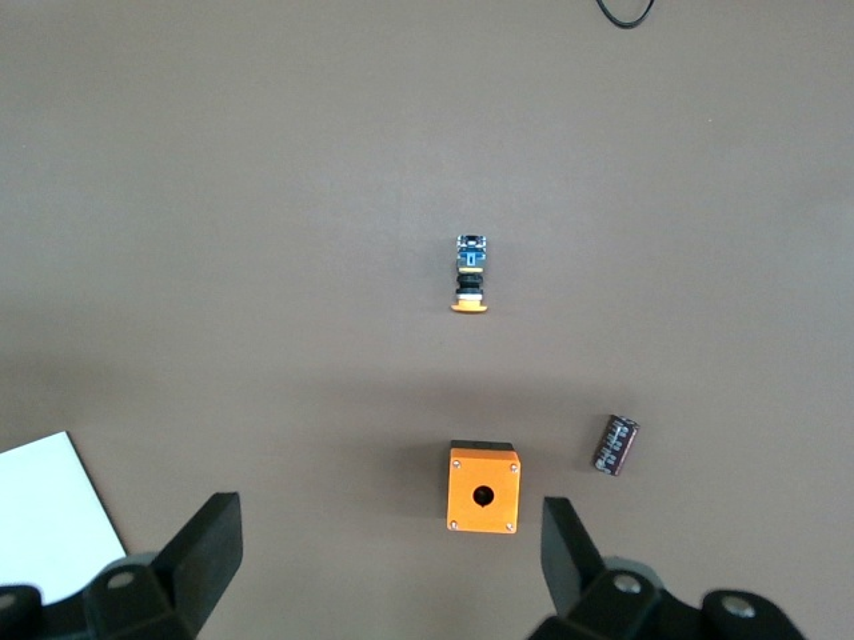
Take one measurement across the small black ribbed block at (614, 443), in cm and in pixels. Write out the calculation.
True size ≈ 6.3 cm
Edges: (603, 471), (626, 418)
Size in pixels = √((626 - 603)² + (471 - 418)²) = 58 px
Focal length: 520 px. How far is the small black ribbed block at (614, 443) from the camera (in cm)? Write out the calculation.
Distance from the camera = focal length × true size / size in pixels = 520 × 6.3 / 58 = 56.5 cm
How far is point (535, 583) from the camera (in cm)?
60.1
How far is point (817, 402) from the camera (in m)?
0.571
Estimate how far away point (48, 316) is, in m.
0.599
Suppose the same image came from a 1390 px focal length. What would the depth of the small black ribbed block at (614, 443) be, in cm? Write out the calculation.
Distance from the camera = focal length × true size / size in pixels = 1390 × 6.3 / 58 = 151.0 cm
